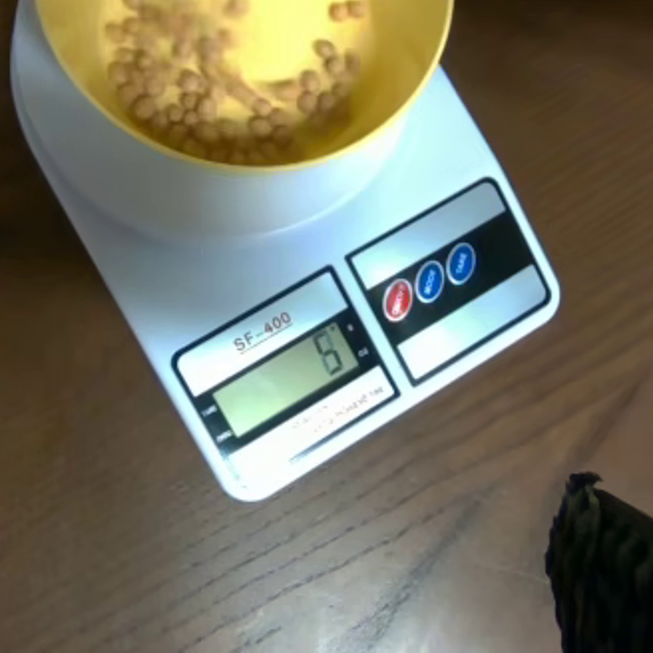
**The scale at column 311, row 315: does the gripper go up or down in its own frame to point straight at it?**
down

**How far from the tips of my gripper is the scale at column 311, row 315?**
14.3 centimeters

